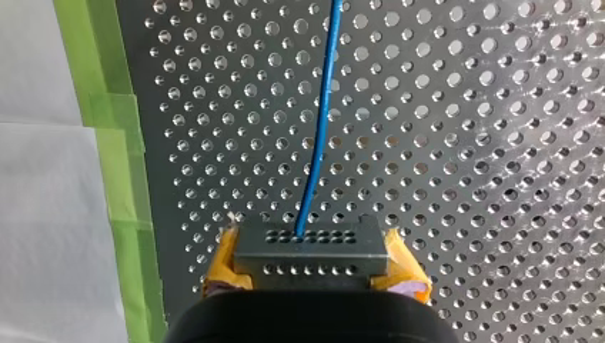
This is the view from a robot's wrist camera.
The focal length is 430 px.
How far is the point at column 171, row 310 from me, looking through this camera? Answer: 0.395 m
How far is the counter at column 463, row 143 from me, looking through this camera? Answer: 0.295 m
Check whether the distance from the camera to the point at column 373, row 283 exceeds 0.2 m. (yes/no) Answer: No
Which is nearest the camera out of the point at column 130, row 232 and the point at column 340, row 156? Answer: The point at column 340, row 156
I'd like the distance from the camera to the point at column 277, row 85. Answer: 0.308 m
What's the distance from my viewpoint to the point at column 584, row 43? Answer: 0.261 m
is the point at column 300, row 119 closer than 0.2 m to the camera
(yes/no) Answer: No
